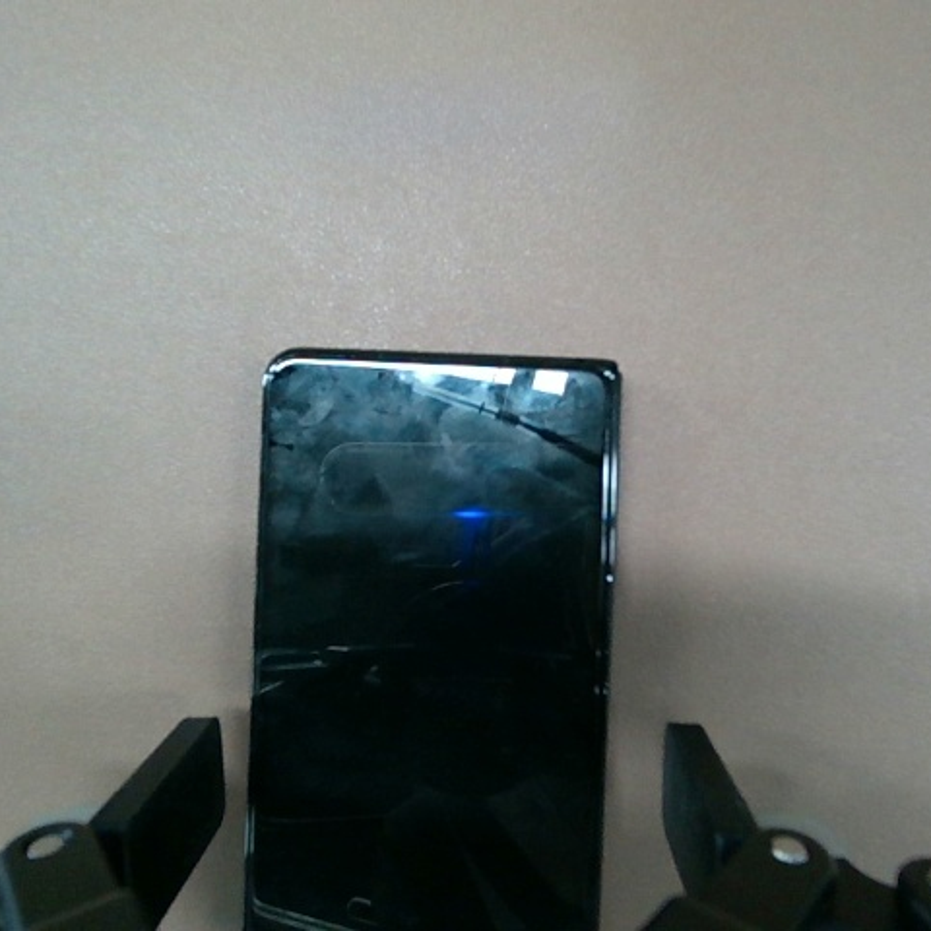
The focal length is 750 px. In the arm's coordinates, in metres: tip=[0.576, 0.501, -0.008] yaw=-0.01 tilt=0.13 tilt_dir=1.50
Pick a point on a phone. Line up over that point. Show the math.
Phone: at (433, 641)
Going straight down, the gripper lands at: (449, 741)
Error right in the picture ≈ -0.002 m
Error up in the picture ≈ 0.025 m
Picture right, in the arm's axes = (cos(yaw), sin(yaw)) = (cos(-0.01), sin(-0.01)) = (1.000, -0.010)
Picture up, in the arm's axes = (-sin(yaw), cos(yaw)) = (0.010, 1.000)
Move = error right · picture right + error up · picture up = -0.002 · (1.000, -0.010) + 0.025 · (0.010, 1.000) = (-0.002, 0.025) m
Goal = tip + move = (0.576, 0.501) + (-0.002, 0.025) = (0.574, 0.526) m
Distance to move = √((-0.002)² + 0.025²) = 0.025 m
Lined up to begin with (within 0.02 m)? 0.025 ≥ 0.02, so no
